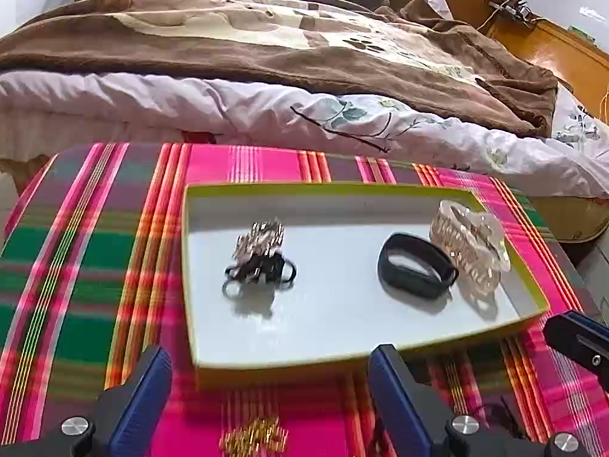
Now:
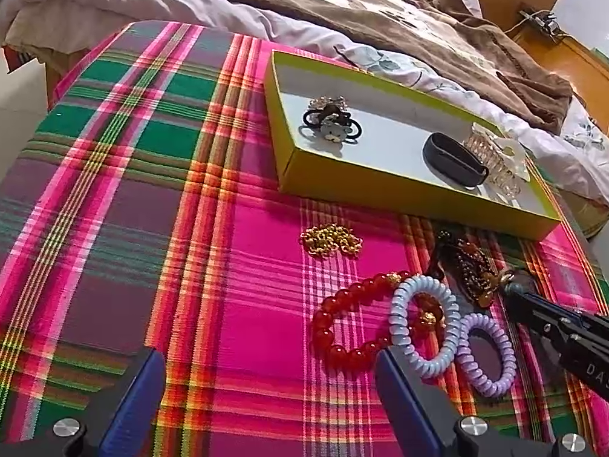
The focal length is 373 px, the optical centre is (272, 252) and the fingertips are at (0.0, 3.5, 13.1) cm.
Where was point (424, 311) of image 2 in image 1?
out of view
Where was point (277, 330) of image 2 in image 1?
out of view
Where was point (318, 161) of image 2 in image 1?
[226, 372]
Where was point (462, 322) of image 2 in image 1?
out of view
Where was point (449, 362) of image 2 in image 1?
out of view
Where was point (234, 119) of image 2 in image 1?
[151, 292]
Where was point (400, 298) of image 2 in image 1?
out of view
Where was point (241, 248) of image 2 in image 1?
out of view
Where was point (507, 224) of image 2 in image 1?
[482, 337]
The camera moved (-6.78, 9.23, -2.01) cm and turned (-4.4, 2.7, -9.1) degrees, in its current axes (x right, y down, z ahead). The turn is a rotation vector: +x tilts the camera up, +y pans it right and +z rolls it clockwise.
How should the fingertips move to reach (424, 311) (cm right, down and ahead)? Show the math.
Same point in image 1: out of view, so can't triangulate
Estimated depth ≈ 19.7 cm
Right of the camera ≈ 8.6 cm
Down from the camera ≈ 3.4 cm
From the fingertips = (right, down, depth) − fingertips = (8.6, 3.4, 19.7) − (0.0, 3.5, 13.1) = (8.6, -0.1, 6.6) cm
Would the fingertips close on that exact spot? no
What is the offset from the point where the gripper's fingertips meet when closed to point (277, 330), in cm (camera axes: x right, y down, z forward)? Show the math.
Same point in image 1: out of view, so can't triangulate
Estimated depth ≈ 16.9 cm
Right of the camera = (x − centre x) × depth ÷ focal length = (277 − 272) × 16.9 ÷ 373 = 0.2 cm
Down from the camera = (y − centre y) × depth ÷ focal length = (330 − 252) × 16.9 ÷ 373 = 3.5 cm
From the fingertips = (right, down, depth) − fingertips = (0.2, 3.5, 16.9) − (0.0, 3.5, 13.1) = (0.2, 0.0, 3.8) cm
Would the fingertips close on that exact spot? no
